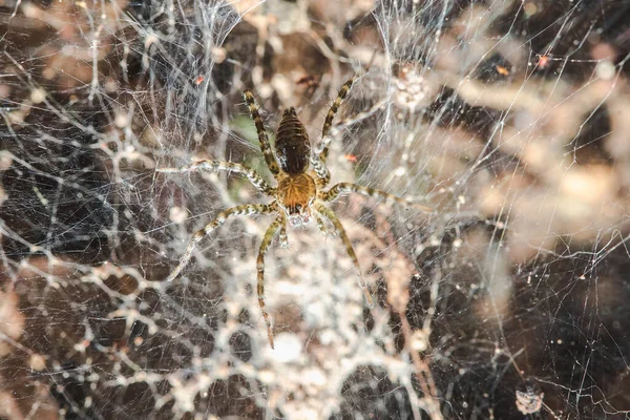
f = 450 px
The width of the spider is 2.8 cm.
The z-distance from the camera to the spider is 4.6 cm.
